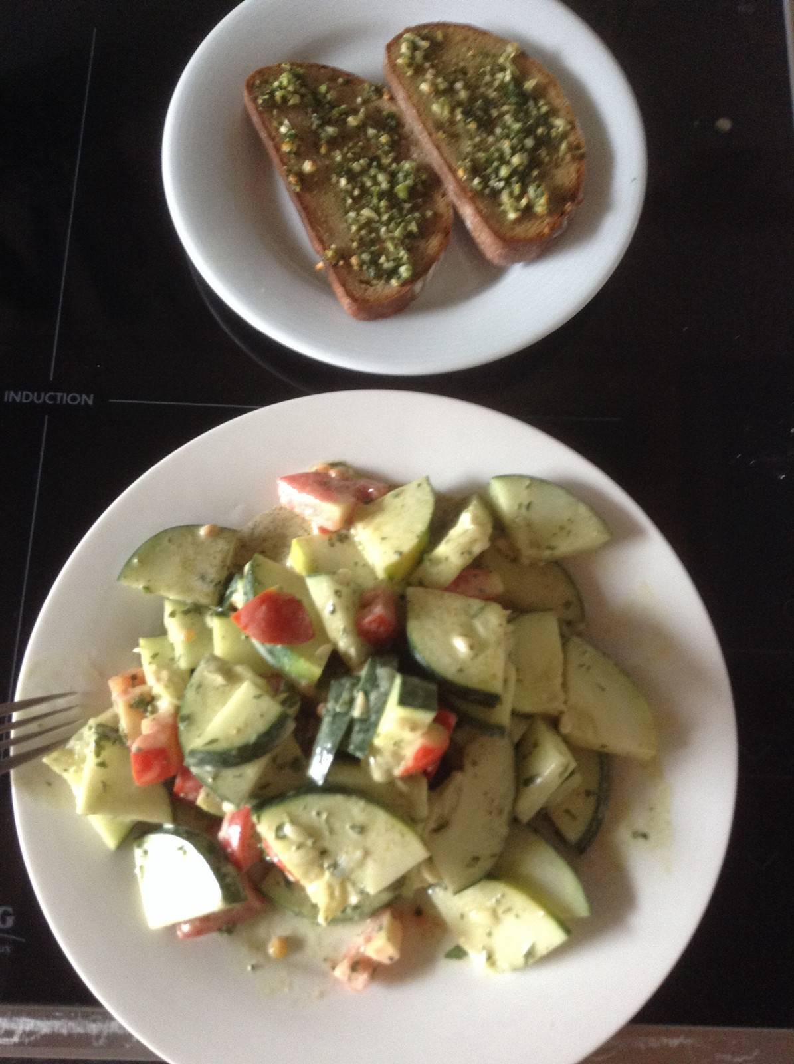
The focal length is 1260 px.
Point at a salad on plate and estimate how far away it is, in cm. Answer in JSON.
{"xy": [368, 718], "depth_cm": 41.1}
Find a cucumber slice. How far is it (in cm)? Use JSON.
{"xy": [339, 845], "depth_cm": 41.2}
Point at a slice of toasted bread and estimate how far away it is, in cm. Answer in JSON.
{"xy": [353, 182], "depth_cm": 51.6}
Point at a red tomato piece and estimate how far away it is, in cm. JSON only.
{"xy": [222, 916], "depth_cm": 43.0}
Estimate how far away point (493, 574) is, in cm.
44.7
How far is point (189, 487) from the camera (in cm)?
45.9
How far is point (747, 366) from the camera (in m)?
0.540
